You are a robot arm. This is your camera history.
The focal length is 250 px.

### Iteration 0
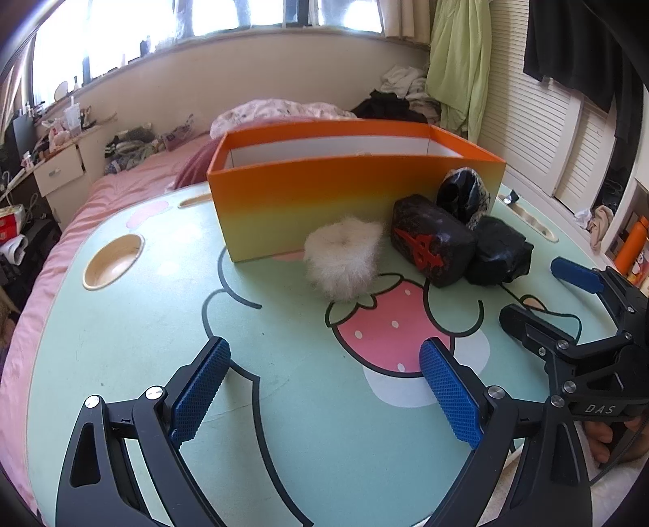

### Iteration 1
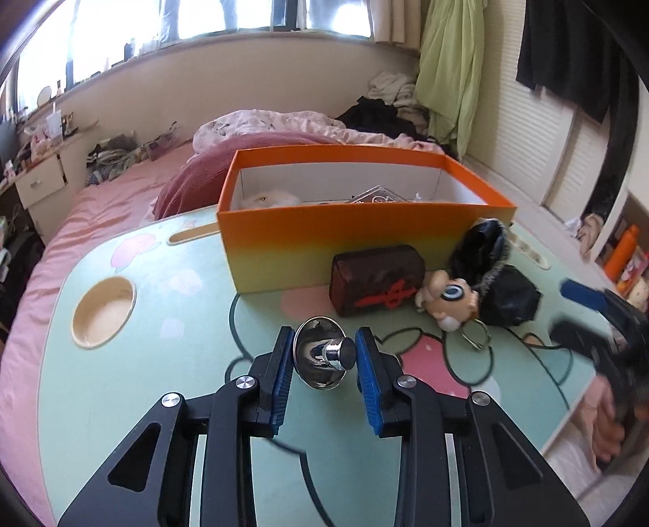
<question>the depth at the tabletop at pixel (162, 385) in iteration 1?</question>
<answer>117 millimetres</answer>
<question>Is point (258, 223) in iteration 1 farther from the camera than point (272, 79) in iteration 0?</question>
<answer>No</answer>
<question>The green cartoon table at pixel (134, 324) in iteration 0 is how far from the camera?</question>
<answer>130 millimetres</answer>
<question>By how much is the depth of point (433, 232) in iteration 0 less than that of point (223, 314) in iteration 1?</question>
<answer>22 millimetres</answer>
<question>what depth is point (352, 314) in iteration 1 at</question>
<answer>165 millimetres</answer>
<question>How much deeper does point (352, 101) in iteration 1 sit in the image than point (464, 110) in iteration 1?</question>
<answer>371 millimetres</answer>
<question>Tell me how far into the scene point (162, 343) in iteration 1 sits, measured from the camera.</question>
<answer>137 millimetres</answer>
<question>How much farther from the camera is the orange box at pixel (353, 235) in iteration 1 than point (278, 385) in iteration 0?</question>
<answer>37 millimetres</answer>
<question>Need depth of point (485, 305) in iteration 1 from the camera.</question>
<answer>154 millimetres</answer>
